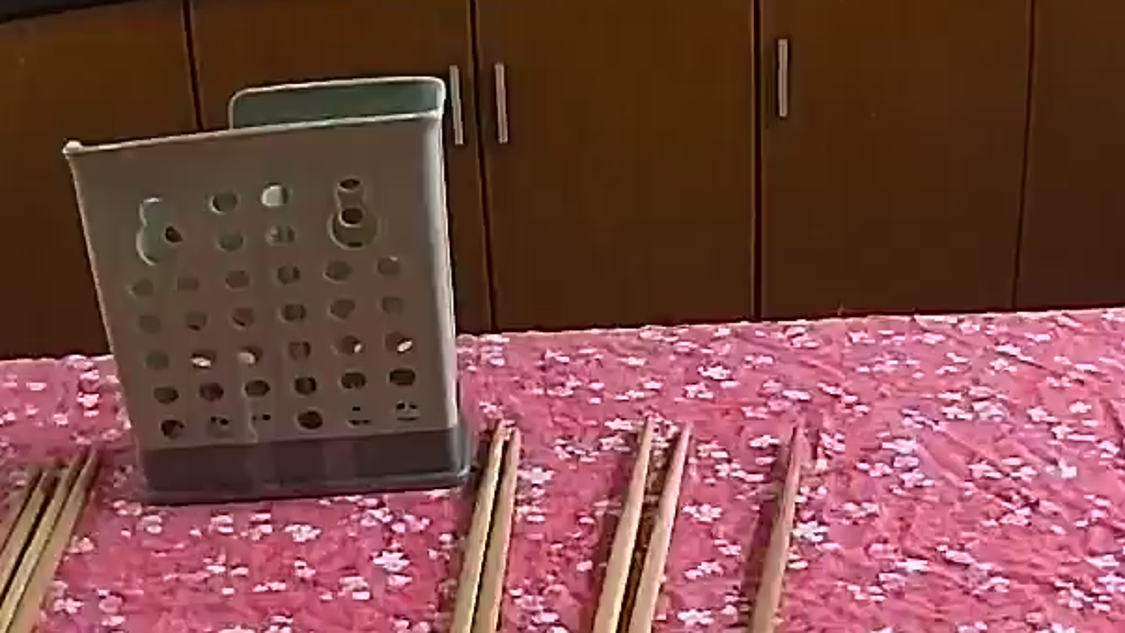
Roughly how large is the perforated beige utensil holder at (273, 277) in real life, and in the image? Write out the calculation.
True size ≈ 15.4 cm
Opposite edges: (253, 91), (281, 493)
Size in the image = sqrt((281 - 253)^2 + (493 - 91)^2) = 403 px
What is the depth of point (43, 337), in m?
1.538
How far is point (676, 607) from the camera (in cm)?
36.1
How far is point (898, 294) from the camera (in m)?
1.703
